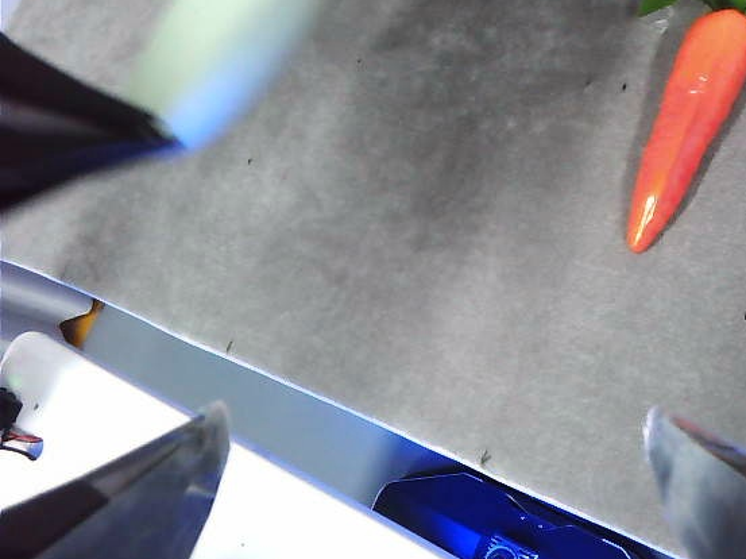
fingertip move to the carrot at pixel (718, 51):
15 centimeters right, 8 centimeters up, 24 centimeters forward
